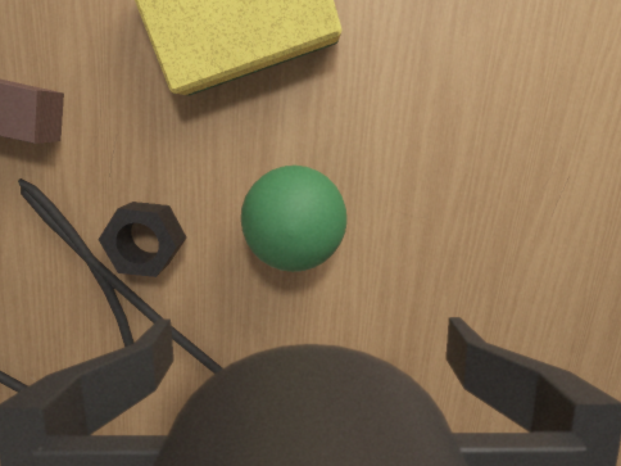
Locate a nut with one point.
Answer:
[126, 245]

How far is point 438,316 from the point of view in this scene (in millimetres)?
268

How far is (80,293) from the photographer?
26.6cm

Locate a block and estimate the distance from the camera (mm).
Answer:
(12, 109), 212 mm

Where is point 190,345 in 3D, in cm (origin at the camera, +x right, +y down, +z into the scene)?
(-7.8, 7.3, 26.9)

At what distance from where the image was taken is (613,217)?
0.817 feet

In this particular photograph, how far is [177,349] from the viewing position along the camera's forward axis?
0.276 meters

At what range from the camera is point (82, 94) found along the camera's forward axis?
233mm

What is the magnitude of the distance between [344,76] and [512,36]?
94 millimetres

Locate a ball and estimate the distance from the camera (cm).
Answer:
[294, 218], 19.4 cm

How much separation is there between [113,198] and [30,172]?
0.050 meters

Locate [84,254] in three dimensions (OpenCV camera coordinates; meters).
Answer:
(-0.138, 0.013, 0.252)

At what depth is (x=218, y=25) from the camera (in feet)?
0.651

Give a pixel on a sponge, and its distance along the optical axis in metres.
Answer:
(236, 3), 0.196 metres

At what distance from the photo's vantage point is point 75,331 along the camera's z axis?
27.3 centimetres

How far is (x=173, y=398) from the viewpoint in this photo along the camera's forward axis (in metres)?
0.286
